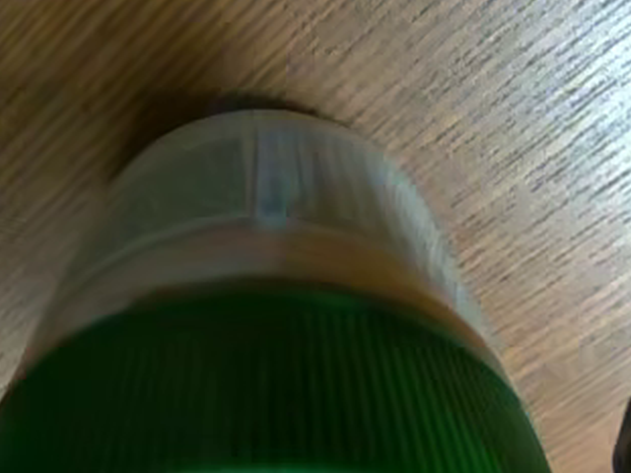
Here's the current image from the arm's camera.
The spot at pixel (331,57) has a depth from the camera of 11.7 centimeters.
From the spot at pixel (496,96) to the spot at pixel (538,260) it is 3.8 centimeters.
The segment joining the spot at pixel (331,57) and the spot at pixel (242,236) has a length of 5.5 centimeters.
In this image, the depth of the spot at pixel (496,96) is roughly 12.4 centimeters.
